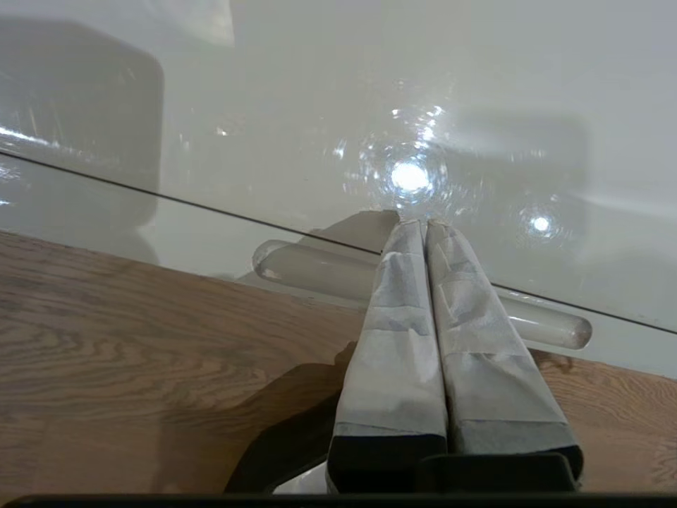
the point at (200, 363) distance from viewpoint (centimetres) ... 75.6
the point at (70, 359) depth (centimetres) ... 72.2
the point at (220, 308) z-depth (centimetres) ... 74.9
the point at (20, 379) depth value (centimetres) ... 71.6
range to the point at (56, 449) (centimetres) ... 74.1
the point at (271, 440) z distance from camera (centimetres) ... 73.9
